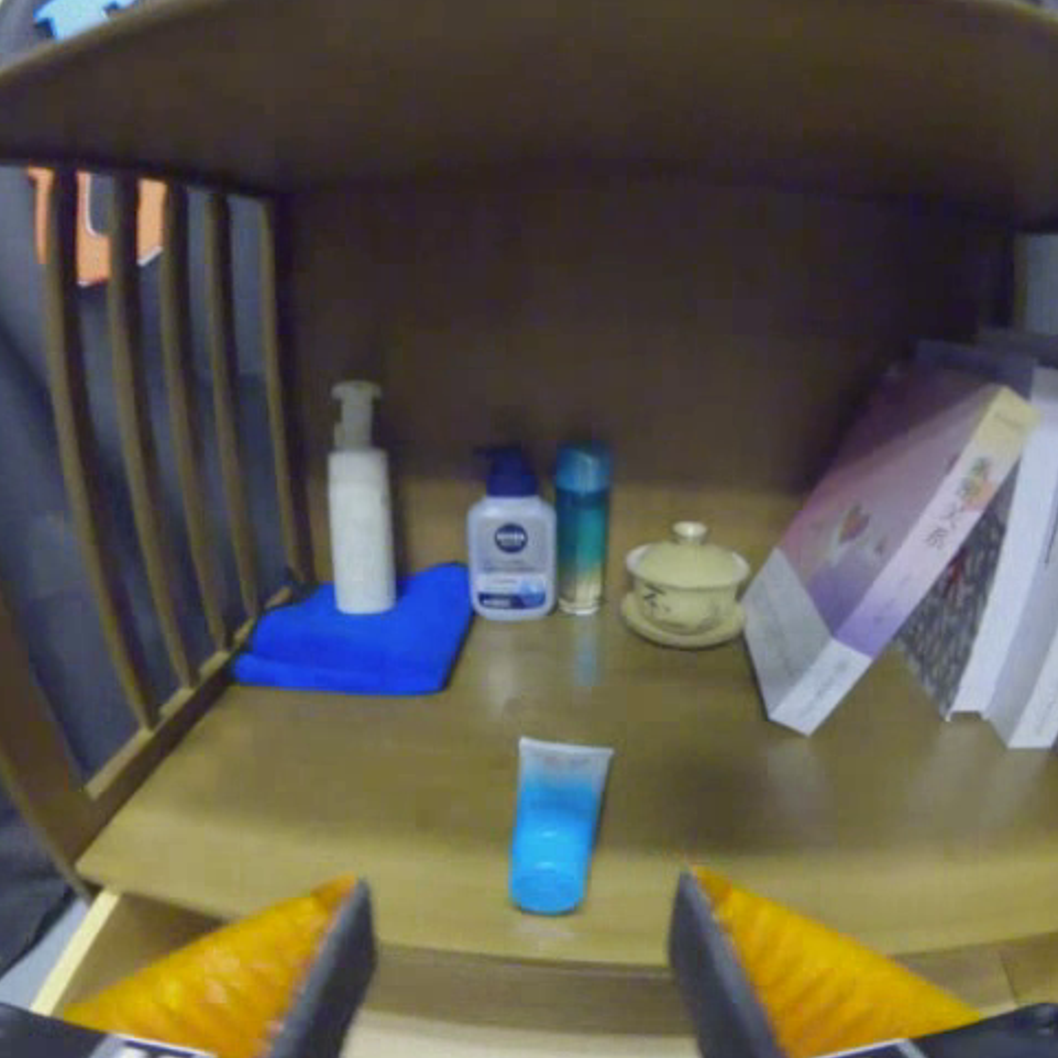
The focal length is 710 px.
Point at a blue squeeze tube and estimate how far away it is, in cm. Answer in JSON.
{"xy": [566, 836], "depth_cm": 26.9}
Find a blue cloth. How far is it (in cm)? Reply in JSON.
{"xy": [379, 656], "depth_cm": 43.0}
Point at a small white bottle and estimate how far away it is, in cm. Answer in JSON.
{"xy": [507, 529], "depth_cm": 47.8}
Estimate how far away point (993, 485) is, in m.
0.29
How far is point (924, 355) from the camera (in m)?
0.41
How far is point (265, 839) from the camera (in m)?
0.30
